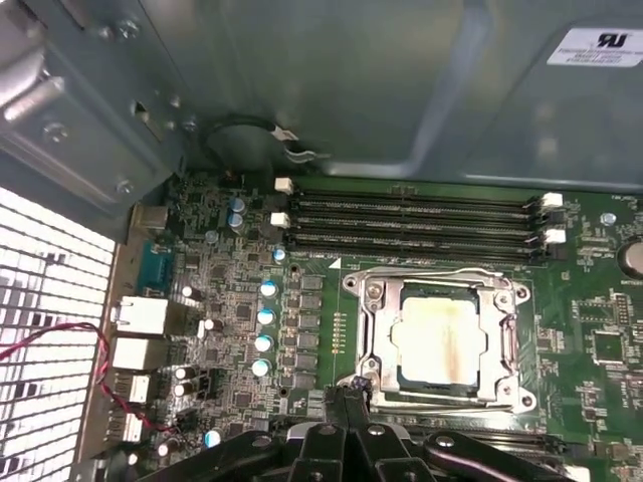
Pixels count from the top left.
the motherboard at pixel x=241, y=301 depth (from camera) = 22.3 centimetres
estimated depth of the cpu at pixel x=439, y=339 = 20.7 centimetres
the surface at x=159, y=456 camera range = 20.3 centimetres
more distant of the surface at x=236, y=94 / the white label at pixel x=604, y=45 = the surface at x=236, y=94
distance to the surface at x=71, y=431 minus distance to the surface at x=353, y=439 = 5.9 centimetres
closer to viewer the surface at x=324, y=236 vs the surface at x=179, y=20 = the surface at x=179, y=20
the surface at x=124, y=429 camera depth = 19.4 centimetres
